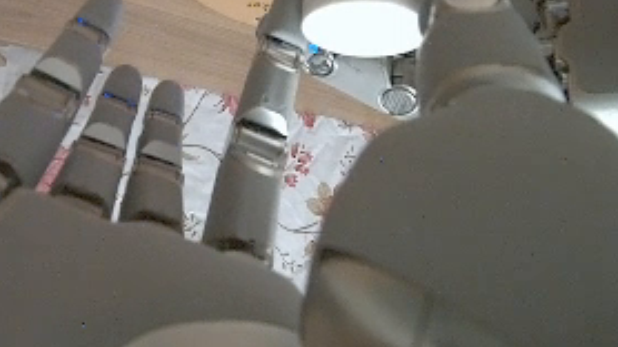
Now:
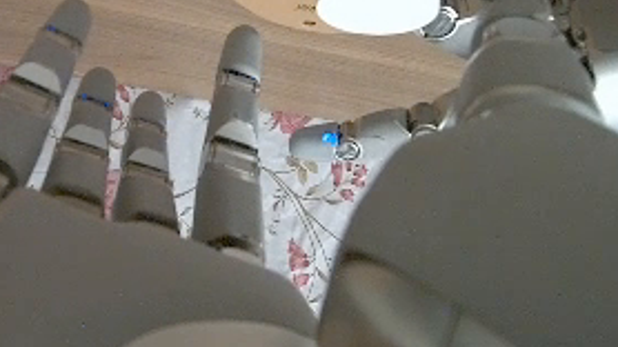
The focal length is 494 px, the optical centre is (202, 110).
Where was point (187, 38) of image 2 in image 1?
[138, 17]
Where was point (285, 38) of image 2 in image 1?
[240, 29]
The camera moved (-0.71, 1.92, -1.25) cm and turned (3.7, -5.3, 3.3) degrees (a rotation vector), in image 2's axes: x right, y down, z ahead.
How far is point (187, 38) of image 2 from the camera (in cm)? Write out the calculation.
Same point in image 1: (138, 17)
Lens distortion: small, but non-square pixels can throw off triangulation
Depth ≈ 52.4 cm
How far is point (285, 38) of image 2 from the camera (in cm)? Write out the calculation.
Same point in image 1: (240, 29)
Lens distortion: small, but non-square pixels can throw off triangulation
Depth ≈ 50.8 cm
